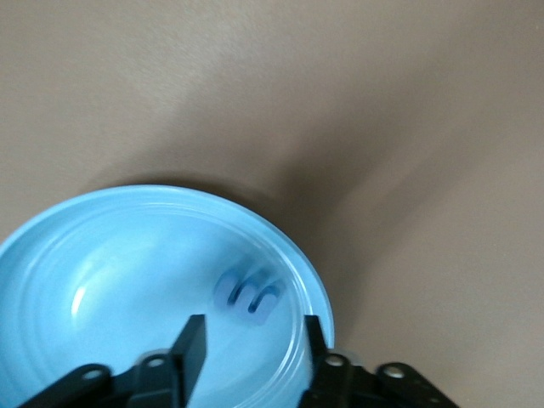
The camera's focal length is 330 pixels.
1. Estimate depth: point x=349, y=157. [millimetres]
approximately 190 millimetres
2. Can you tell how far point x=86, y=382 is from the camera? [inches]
approximately 4.0 inches
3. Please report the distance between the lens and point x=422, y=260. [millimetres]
approximately 213 millimetres
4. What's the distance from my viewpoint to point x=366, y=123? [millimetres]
approximately 186 millimetres
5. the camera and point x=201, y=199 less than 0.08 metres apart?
no
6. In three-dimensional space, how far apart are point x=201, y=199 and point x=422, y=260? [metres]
approximately 0.146 metres
